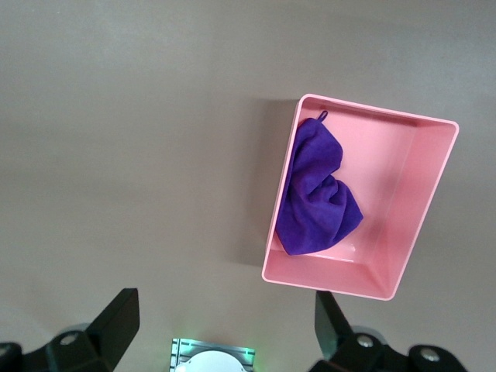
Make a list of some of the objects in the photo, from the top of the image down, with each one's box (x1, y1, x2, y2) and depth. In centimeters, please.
1. pink plastic bin: [262, 95, 459, 300]; 55.9 cm
2. purple cloth: [276, 112, 363, 255]; 53.2 cm

